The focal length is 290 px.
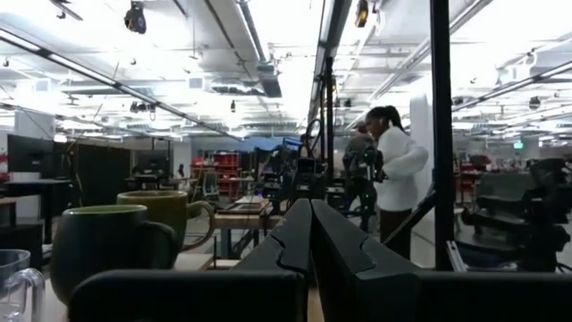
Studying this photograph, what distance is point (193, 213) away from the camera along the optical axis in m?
0.462

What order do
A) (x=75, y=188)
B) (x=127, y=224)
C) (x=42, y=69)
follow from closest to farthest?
(x=127, y=224) < (x=75, y=188) < (x=42, y=69)

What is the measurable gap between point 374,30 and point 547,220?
3580 millimetres

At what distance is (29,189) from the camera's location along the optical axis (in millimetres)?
3372

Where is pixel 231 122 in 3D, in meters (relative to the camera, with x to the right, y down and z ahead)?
(-1.057, -0.764, 5.469)

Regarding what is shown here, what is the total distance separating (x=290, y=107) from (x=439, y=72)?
15.513 ft

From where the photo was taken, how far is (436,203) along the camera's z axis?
2.463 feet

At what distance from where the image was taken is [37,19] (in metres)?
3.769

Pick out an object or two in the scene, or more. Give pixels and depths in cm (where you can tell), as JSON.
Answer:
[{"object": "person", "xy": [392, 170], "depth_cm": 201.7}, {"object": "olive-tan mug", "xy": [165, 219]}, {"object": "glass cup", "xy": [13, 277]}, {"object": "dark mug", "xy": [102, 250], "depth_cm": 30.0}]

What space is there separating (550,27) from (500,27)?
0.597 meters

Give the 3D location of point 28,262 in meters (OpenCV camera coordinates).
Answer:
(-0.212, 0.081, 0.234)

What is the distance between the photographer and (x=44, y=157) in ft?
11.654

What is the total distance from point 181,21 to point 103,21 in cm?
105.4

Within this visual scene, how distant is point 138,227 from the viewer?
329mm

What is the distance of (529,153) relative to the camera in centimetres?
469.2

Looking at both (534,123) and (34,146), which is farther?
(534,123)

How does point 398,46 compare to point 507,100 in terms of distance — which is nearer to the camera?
point 398,46

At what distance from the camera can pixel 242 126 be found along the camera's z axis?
17.840 feet
